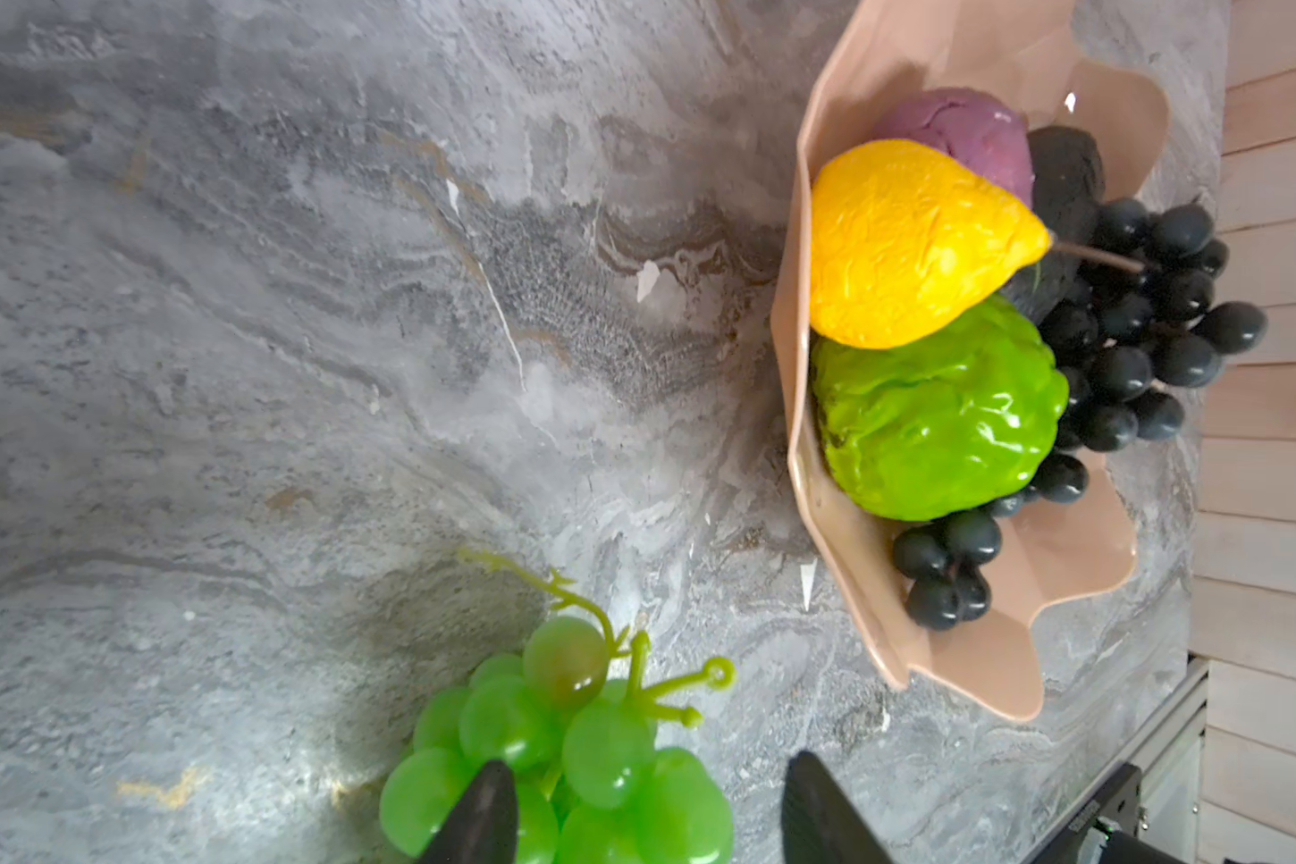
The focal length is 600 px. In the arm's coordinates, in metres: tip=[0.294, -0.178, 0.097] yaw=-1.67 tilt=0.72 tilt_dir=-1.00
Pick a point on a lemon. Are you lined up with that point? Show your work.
Lemon: pixel (918, 238)
Spot straight below the gripper: (526, 692)
Gap right in the picture ≈ 0.085 m
Gap up in the picture ≈ 0.096 m
Picture right, in the arm's axes = (cos(yaw), sin(yaw)) = (cos(-1.67), sin(-1.67)) = (-0.099, -0.995)
Picture up, in the arm's axes = (-sin(yaw), cos(yaw)) = (0.995, -0.099)
Move = gap right × picture right + gap up × picture up = 0.085 × (-0.099, -0.995) + 0.096 × (0.995, -0.099) = (0.087, -0.094) m
Target = tip + move = (0.294, -0.178) + (0.087, -0.094) = (0.381, -0.272) m
Length of the move = √(0.087² + (-0.094)²) = 0.128 m
Lined up (within 0.02 m)? 0.128 ≥ 0.02, so no
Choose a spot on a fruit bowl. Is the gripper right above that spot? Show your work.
Fruit bowl: pixel (965, 7)
Spot straight below the gripper: (526, 692)
Gap right in the picture ≈ 0.154 m
Gap up in the picture ≈ 0.184 m
Picture right, in the arm's axes = (cos(yaw), sin(yaw)) = (cos(-1.67), sin(-1.67)) = (-0.099, -0.995)
Picture up, in the arm's axes = (-sin(yaw), cos(yaw)) = (0.995, -0.099)
Move = gap right × picture right + gap up × picture up = 0.154 × (-0.099, -0.995) + 0.184 × (0.995, -0.099) = (0.168, -0.171) m
Target = tip + move = (0.294, -0.178) + (0.168, -0.171) = (0.462, -0.349) m
Length of the move = √(0.168² + (-0.171)²) = 0.240 m
Lined up (within 0.02 m)? 0.240 ≥ 0.02, so no
